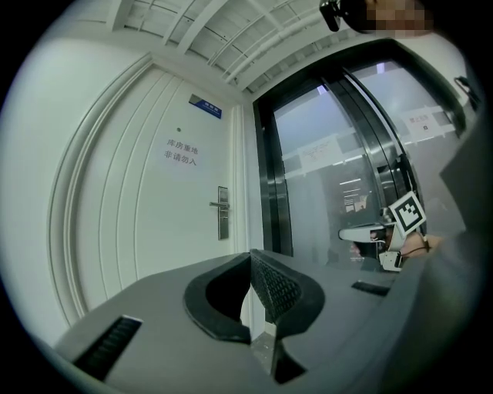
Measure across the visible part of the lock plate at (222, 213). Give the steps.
True span ≈ 33.2 cm
Opposite edges: (219, 186), (219, 239)
Span in pixels = 239 − 186 = 53 px
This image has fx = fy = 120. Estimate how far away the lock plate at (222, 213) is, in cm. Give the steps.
Depth = focal length × true span ÷ span in pixels = 120 × 33.2 ÷ 53 = 75.2 cm
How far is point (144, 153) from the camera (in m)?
0.443
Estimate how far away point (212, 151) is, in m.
0.748
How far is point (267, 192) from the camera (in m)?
0.955
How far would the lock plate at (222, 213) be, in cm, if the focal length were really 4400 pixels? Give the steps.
Depth = focal length × true span ÷ span in pixels = 4400 × 33.2 ÷ 53 = 2756.2 cm
